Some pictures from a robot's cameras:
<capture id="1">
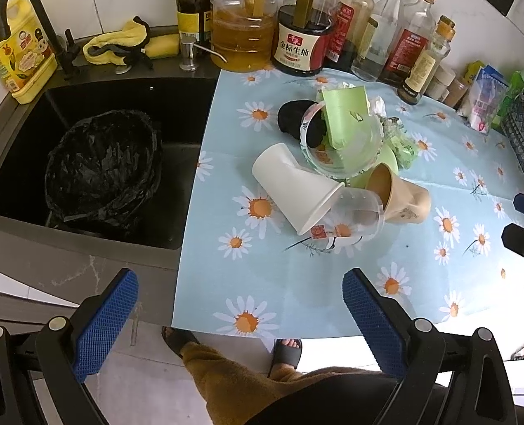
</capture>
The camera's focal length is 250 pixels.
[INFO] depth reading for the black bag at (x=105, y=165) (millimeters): 477
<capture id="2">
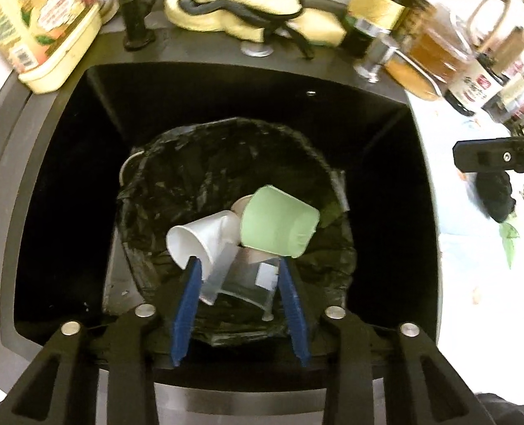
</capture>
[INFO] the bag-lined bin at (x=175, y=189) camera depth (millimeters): 324
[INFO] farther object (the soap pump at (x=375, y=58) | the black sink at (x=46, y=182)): soap pump
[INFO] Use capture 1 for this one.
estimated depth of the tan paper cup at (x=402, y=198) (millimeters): 266
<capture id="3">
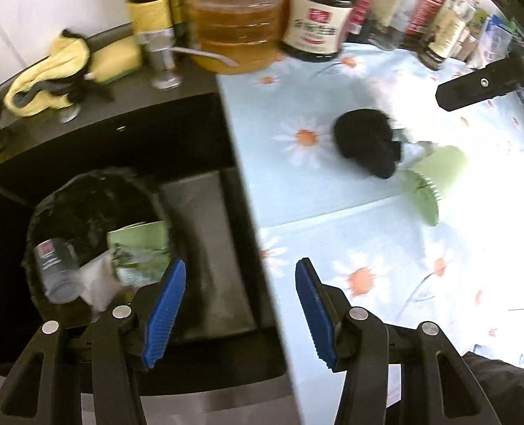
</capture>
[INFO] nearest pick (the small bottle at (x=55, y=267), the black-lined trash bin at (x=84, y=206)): small bottle
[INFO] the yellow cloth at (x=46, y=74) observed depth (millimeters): 203
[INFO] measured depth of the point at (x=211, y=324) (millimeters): 364
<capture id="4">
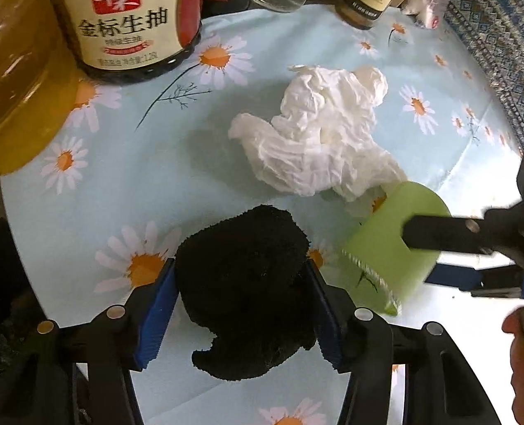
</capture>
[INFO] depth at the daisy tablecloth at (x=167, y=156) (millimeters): 145
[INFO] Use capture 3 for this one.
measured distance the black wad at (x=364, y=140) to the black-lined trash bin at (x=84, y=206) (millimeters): 385
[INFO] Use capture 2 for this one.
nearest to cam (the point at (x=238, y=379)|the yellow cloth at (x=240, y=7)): point at (x=238, y=379)
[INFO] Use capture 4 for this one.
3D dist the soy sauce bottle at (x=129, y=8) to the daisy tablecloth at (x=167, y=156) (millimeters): 92
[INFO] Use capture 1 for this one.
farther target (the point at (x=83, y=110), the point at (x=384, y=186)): point at (x=83, y=110)
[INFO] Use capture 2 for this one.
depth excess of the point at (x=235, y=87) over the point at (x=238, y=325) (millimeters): 44
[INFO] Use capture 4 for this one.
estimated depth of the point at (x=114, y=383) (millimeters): 44
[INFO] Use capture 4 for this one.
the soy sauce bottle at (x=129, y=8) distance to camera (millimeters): 83
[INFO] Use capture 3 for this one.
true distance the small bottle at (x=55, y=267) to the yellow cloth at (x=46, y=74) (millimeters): 254
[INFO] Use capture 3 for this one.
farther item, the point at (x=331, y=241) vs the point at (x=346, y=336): point at (x=331, y=241)
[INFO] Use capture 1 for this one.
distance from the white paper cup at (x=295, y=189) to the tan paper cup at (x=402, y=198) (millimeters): 131
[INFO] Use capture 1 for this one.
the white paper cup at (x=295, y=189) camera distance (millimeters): 260
